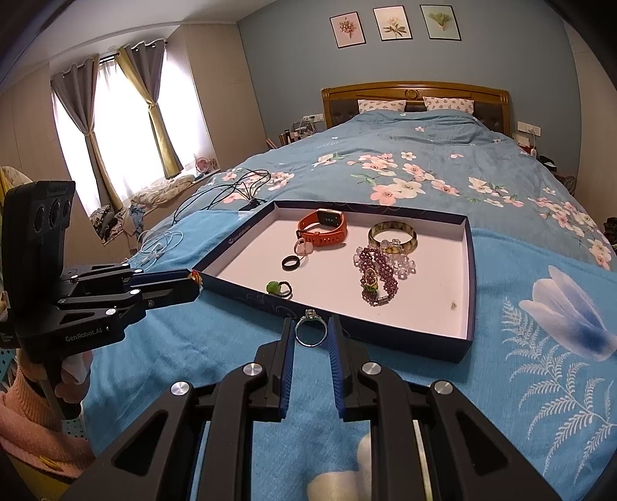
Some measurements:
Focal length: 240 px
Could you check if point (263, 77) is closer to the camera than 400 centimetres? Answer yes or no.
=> yes
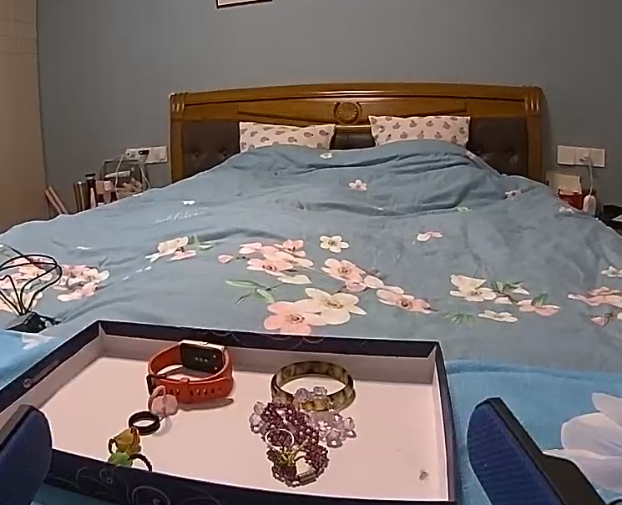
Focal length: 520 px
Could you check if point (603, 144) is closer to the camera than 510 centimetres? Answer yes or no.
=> yes
